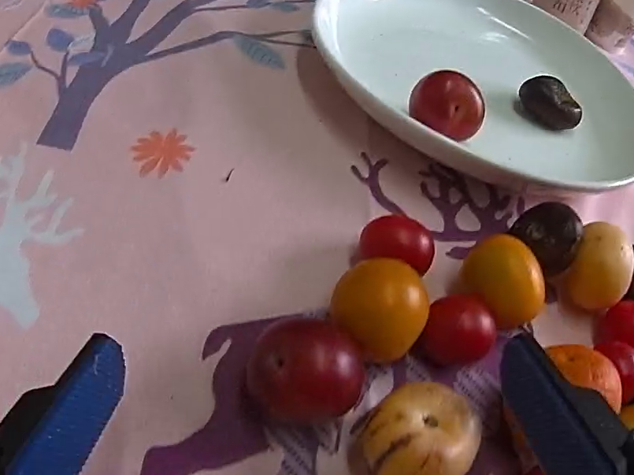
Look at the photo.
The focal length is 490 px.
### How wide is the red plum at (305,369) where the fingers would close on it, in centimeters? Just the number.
4.0

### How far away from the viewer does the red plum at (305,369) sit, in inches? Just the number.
5.7

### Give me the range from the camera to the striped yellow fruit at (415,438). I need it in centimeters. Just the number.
13.7

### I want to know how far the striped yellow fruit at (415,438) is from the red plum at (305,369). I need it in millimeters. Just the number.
42

